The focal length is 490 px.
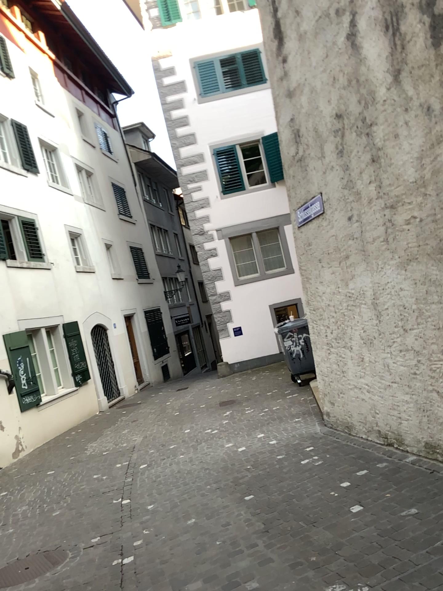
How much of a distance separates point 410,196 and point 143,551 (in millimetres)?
3544

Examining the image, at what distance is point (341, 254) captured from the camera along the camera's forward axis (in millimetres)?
4980

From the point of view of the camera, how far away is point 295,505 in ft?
13.0

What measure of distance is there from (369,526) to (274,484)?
1522 millimetres

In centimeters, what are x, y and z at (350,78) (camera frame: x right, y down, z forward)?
(109, -175, 408)

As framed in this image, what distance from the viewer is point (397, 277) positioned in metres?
3.95

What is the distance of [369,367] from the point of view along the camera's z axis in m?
4.73

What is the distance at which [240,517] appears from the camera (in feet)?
13.6

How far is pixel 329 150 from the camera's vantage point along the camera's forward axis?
15.6ft

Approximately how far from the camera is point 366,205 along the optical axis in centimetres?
423

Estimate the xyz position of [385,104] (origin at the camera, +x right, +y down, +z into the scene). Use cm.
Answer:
(122, -137, 363)

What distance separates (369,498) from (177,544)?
1593mm

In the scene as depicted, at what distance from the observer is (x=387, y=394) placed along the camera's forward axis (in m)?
4.47

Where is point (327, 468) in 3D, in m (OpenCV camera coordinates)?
(1.00, 1.68, 4.58)

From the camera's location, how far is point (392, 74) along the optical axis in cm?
349
